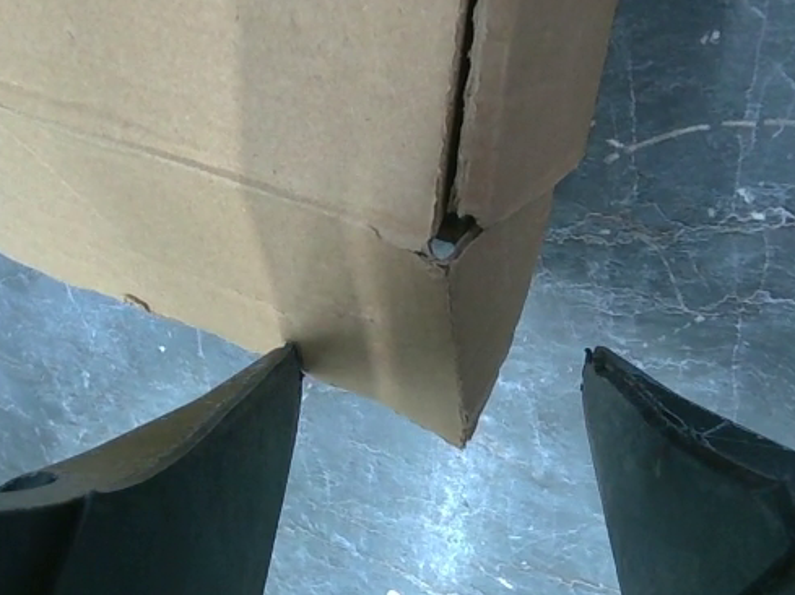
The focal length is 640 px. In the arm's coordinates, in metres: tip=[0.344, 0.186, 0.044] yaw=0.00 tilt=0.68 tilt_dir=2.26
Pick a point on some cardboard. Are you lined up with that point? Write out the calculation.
Cardboard: pixel (221, 111)
Going straight down, the gripper lands at: (439, 363)
Offset right in the image ≈ -0.027 m
Offset up in the image ≈ 0.059 m
Image right, in the arm's axes = (cos(yaw), sin(yaw)) = (cos(0.00), sin(0.00)) = (1.000, 0.000)
Image up, in the arm's axes = (-sin(yaw), cos(yaw)) = (0.000, 1.000)
Move = offset right × image right + offset up × image up = -0.027 × (1.000, 0.000) + 0.059 × (0.000, 1.000) = (-0.027, 0.059) m
Goal = tip + move = (0.344, 0.186) + (-0.027, 0.059) = (0.317, 0.245) m
Distance to move = √((-0.027)² + 0.059²) = 0.065 m
Lined up (within 0.02 m)? 0.065 ≥ 0.02, so no
